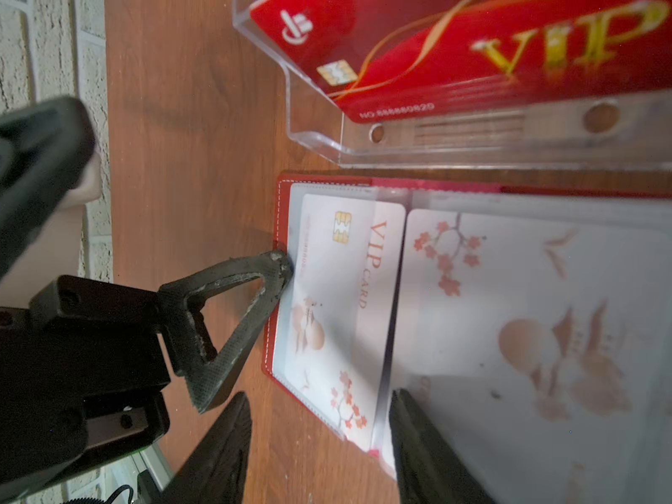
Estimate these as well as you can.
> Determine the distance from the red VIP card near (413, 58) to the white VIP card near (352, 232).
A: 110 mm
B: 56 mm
B
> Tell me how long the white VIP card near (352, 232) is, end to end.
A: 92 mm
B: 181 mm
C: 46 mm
A
